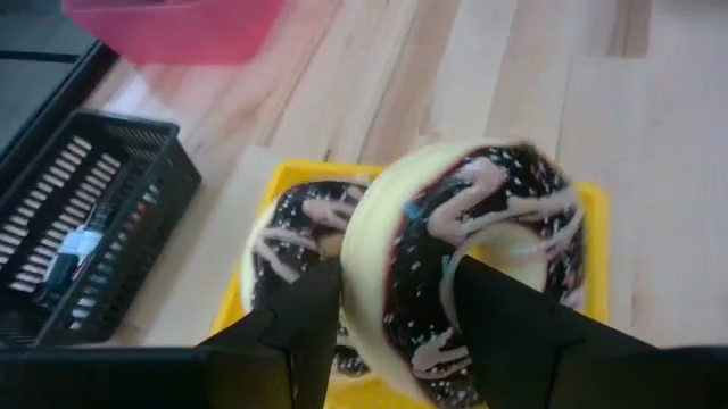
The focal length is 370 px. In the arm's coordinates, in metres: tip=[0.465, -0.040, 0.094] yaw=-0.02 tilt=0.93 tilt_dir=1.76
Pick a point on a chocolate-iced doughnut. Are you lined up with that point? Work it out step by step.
Chocolate-iced doughnut: pixel (416, 273)
Where the gripper would land if it went straight down: (400, 272)
Error right in the image ~ 0.007 m
Error up in the image ~ -0.008 m
Image right, in the arm's axes = (cos(yaw), sin(yaw)) = (cos(-0.02), sin(-0.02)) = (1.000, -0.020)
Image up, in the arm's axes = (-sin(yaw), cos(yaw)) = (0.020, 1.000)
Move = error right * image right + error up * image up = 0.007 * (1.000, -0.020) + (-0.008) * (0.020, 1.000) = (0.007, -0.008) m
New position = tip + move = (0.465, -0.040) + (0.007, -0.008) = (0.472, -0.048) m
Length of the move = sqrt(0.007**2 + (-0.008)**2) = 0.011 m
Lined up (within 0.02 m)? 0.011 < 0.02, so yes
